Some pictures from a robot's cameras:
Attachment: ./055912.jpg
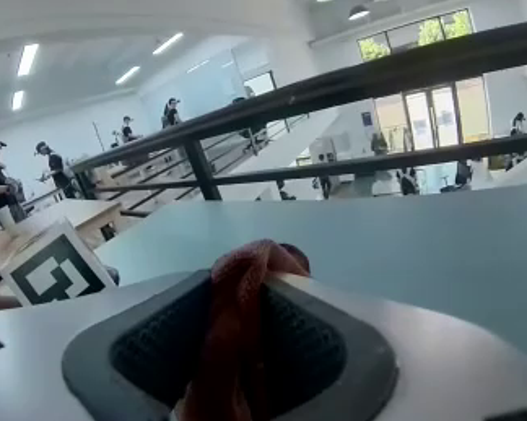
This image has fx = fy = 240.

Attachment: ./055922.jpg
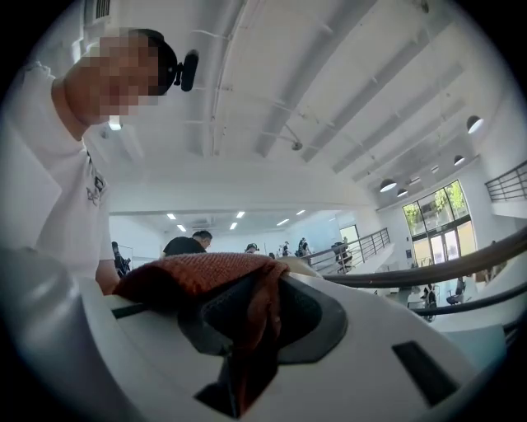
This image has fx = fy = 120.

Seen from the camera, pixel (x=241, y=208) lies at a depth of 8.3 feet.
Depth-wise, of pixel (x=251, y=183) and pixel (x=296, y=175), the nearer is pixel (x=251, y=183).
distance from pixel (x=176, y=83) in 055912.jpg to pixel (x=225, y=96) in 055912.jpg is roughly 4.7 feet
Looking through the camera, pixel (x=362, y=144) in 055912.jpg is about 25.5 feet away.
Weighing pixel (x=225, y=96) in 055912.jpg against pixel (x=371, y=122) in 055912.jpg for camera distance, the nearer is pixel (x=225, y=96) in 055912.jpg.
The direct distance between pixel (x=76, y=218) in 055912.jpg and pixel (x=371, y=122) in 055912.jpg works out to 27.1 feet.
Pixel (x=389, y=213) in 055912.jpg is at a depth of 1.5 feet.
